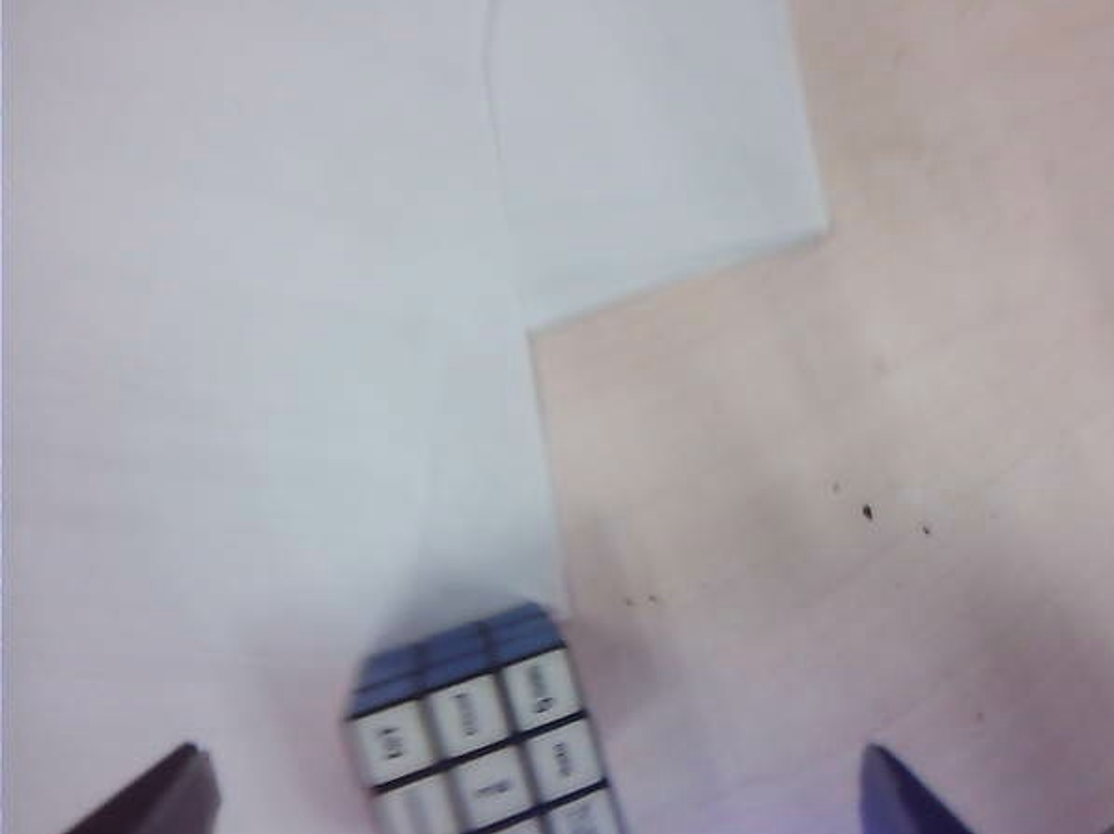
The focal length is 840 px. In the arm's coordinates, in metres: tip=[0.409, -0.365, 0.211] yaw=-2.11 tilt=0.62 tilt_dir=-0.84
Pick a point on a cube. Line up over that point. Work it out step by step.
Cube: pixel (487, 756)
Spot straight below the gripper: (463, 580)
Gap right in the picture ≈ 0.006 m
Gap up in the picture ≈ -0.037 m
Picture right, in the arm's axes = (cos(yaw), sin(yaw)) = (cos(-2.11), sin(-2.11)) = (-0.513, -0.858)
Picture up, in the arm's axes = (-sin(yaw), cos(yaw)) = (0.858, -0.513)
Move = gap right · picture right + gap up · picture up = 0.006 · (-0.513, -0.858) + (-0.037) · (0.858, -0.513) = (-0.035, 0.014) m
New position = tip + move = (0.409, -0.365) + (-0.035, 0.014) = (0.374, -0.351) m
Distance to move = √((-0.035)² + 0.014²) = 0.038 m
Already lined up (within 0.02 m)? 0.038 ≥ 0.02, so no
